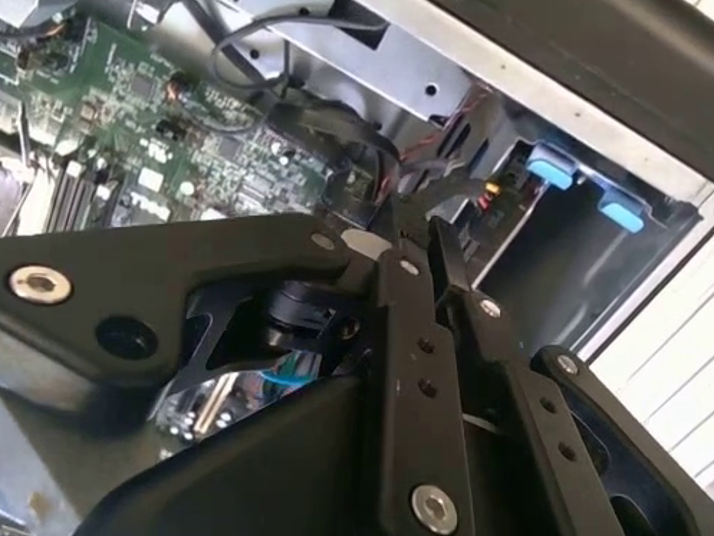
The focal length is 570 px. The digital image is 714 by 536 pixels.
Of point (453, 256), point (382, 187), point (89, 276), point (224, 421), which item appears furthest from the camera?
point (224, 421)

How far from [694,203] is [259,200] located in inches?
9.90

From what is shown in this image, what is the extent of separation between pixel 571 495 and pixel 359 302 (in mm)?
52

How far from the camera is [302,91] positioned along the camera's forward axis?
328mm

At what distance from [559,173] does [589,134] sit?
0.019 m

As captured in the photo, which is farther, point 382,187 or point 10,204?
point 10,204

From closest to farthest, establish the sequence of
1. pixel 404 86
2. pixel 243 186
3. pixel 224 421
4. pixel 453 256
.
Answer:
pixel 453 256
pixel 404 86
pixel 243 186
pixel 224 421

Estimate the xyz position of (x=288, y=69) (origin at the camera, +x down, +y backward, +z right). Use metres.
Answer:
(-0.110, -0.315, -0.038)

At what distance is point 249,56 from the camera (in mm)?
333

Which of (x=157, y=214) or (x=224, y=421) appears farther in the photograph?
(x=224, y=421)

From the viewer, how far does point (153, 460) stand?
0.232ft

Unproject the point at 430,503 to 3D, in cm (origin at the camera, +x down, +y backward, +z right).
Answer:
(2.7, -6.5, 0.8)

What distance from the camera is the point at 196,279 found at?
8.5 cm

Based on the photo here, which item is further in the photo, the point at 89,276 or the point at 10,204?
the point at 10,204

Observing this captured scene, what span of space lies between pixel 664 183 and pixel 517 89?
0.059m

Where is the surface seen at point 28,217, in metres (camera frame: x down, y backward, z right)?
(-0.033, -0.384, -0.215)

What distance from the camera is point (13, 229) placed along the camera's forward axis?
1.281ft

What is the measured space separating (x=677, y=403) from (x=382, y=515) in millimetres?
454

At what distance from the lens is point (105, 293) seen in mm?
75

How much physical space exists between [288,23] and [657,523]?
0.218 meters

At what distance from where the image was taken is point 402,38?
232mm

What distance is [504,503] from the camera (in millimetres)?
78

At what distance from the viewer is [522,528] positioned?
7.5 cm
